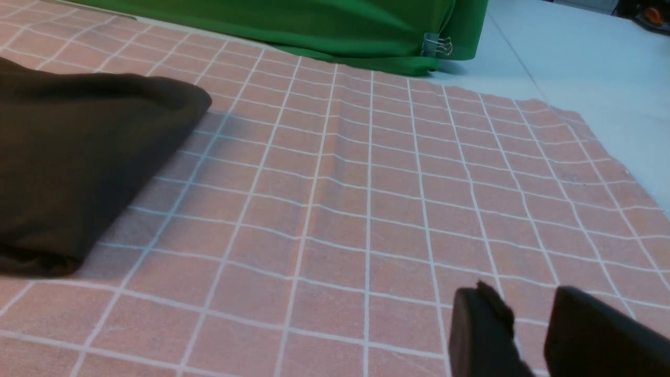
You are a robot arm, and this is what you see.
Operator: From the point at (x=162, y=46), how far is the point at (x=354, y=216)?
Options: 20.0 centimetres | 35.5 centimetres
Robot: 35.5 centimetres
Operator: Estimate depth: the point at (x=279, y=143).
Options: 43.1 centimetres | 15.5 centimetres | 25.9 centimetres
Robot: 43.1 centimetres
Operator: At what distance from the camera does the point at (x=354, y=216) appear?
Options: 22.3 centimetres | 8.5 centimetres | 36.0 centimetres | 13.8 centimetres
Robot: 36.0 centimetres
